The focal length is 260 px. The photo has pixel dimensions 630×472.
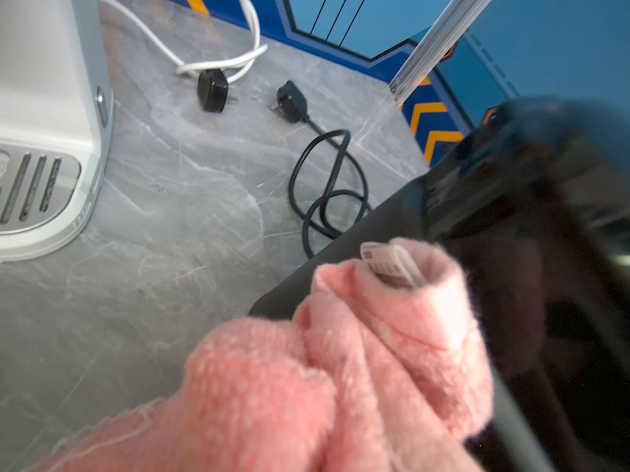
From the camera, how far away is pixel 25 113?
17.4 cm

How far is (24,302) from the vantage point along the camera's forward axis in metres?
0.167

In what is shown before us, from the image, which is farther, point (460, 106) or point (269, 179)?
point (460, 106)

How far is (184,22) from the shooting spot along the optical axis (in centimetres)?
37.3

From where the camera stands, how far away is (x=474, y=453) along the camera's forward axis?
6.8 centimetres

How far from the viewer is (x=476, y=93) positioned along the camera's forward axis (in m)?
0.550

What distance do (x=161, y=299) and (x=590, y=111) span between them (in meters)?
0.257

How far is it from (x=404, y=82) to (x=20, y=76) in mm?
703

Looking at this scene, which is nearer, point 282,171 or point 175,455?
point 175,455

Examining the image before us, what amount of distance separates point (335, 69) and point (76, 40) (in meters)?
0.481

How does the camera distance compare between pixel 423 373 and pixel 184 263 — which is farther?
pixel 184 263

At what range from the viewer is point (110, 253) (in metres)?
0.206

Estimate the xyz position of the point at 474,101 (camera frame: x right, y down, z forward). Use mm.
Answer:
(318, -254, 554)

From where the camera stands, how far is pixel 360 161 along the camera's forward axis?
0.439 metres

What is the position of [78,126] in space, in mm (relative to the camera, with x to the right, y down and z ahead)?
(-187, -82, 194)

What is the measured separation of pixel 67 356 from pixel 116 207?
0.114 m

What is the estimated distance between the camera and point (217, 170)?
292 millimetres
